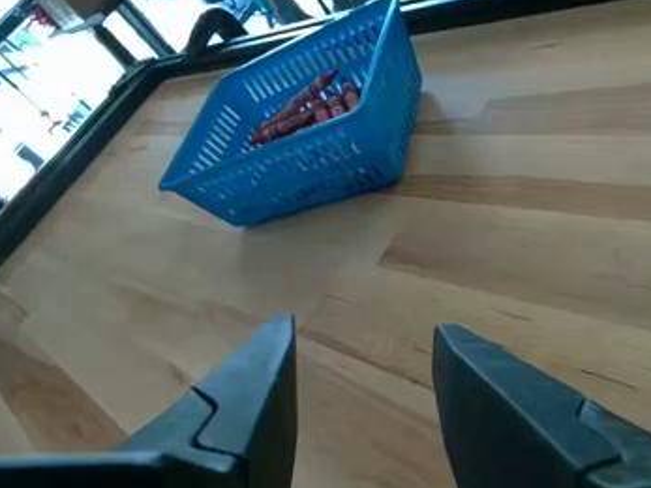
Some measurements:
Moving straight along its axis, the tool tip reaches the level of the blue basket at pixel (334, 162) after 22 cm.
